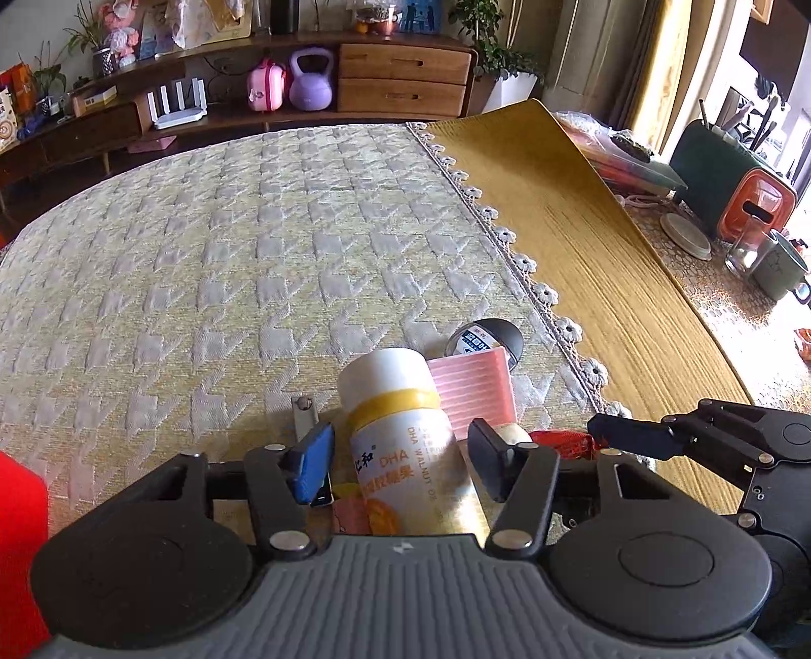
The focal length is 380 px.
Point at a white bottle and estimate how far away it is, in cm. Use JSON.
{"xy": [415, 481], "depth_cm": 12.3}
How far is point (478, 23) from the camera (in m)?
1.125
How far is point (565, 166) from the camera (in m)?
0.379
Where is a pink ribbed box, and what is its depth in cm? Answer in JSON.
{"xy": [474, 385], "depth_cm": 18.9}
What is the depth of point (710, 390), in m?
0.225
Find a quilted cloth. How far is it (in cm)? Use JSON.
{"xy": [207, 287], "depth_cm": 23.7}
